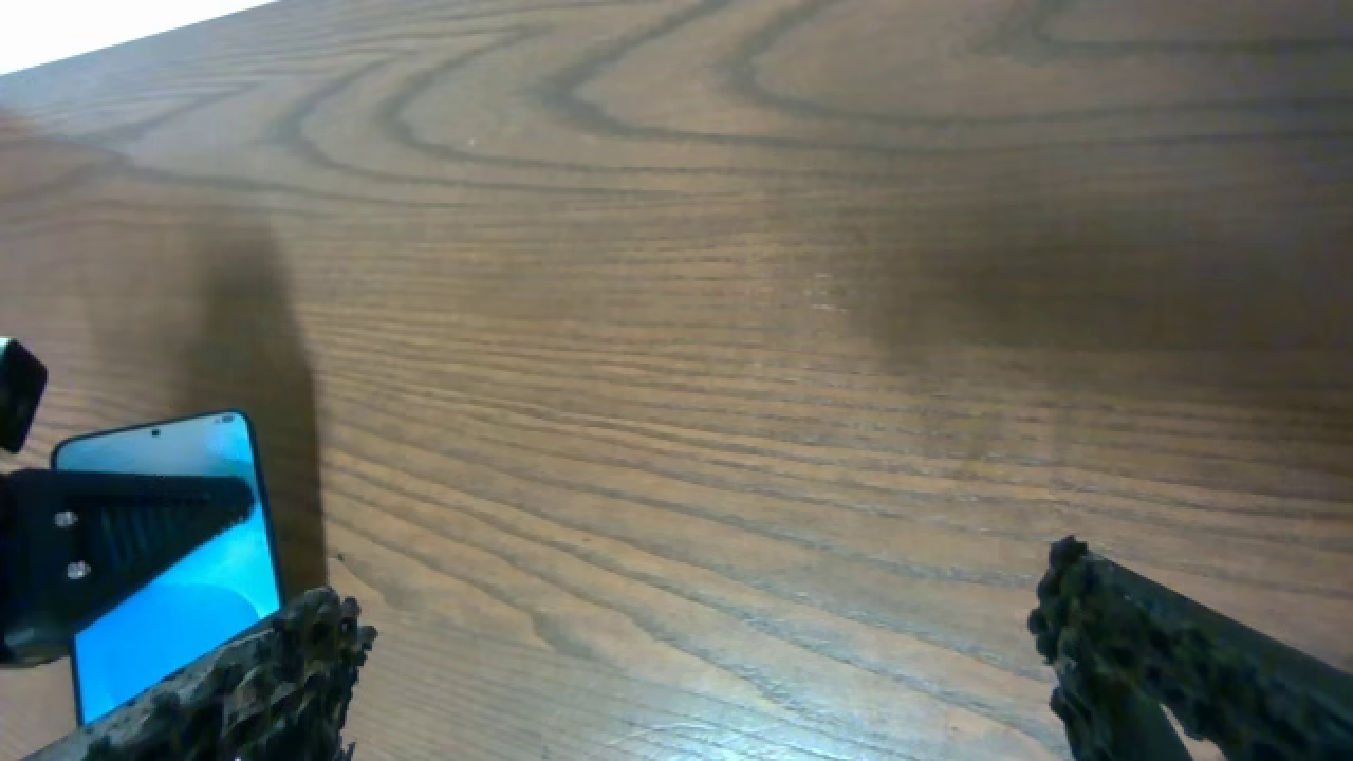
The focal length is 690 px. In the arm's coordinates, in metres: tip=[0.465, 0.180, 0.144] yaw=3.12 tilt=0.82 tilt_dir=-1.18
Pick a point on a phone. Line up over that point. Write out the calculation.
Phone: pixel (214, 595)
Spot straight below the gripper: (850, 610)
Gap right in the picture ≈ -0.267 m
Gap up in the picture ≈ 0.002 m
Picture right, in the arm's axes = (cos(yaw), sin(yaw)) = (cos(3.12), sin(3.12)) = (-1.000, 0.022)
Picture up, in the arm's axes = (-sin(yaw), cos(yaw)) = (-0.022, -1.000)
Move = gap right × picture right + gap up × picture up = -0.267 × (-1.000, 0.022) + 0.002 × (-0.022, -1.000) = (0.267, -0.008) m
New position = tip + move = (0.465, 0.180) + (0.267, -0.008) = (0.732, 0.172) m
Length of the move = √(0.267² + (-0.008)²) = 0.267 m
Lined up to begin with (within 0.02 m)? 0.267 ≥ 0.02, so no
